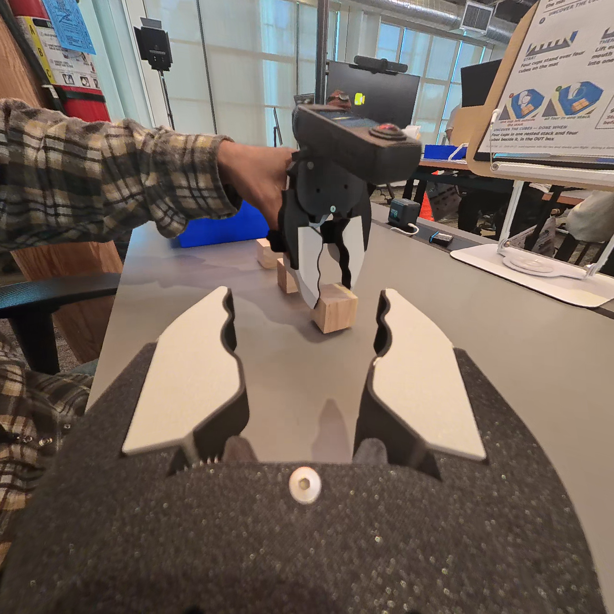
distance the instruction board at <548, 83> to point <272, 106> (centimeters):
543.8
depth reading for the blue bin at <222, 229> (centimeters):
51.7
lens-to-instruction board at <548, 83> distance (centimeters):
36.8
